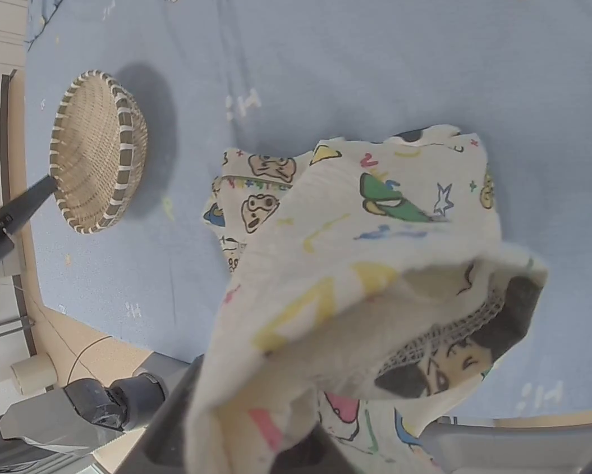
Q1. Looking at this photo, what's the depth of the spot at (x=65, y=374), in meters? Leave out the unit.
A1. 1.831

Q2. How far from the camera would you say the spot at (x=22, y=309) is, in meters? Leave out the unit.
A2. 2.068

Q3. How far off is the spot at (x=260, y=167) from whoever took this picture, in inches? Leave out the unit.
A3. 11.9

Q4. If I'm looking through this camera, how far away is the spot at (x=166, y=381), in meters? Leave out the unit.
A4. 0.411

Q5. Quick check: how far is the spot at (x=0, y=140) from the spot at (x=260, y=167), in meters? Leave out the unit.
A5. 3.206

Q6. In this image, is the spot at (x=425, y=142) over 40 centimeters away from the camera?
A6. no

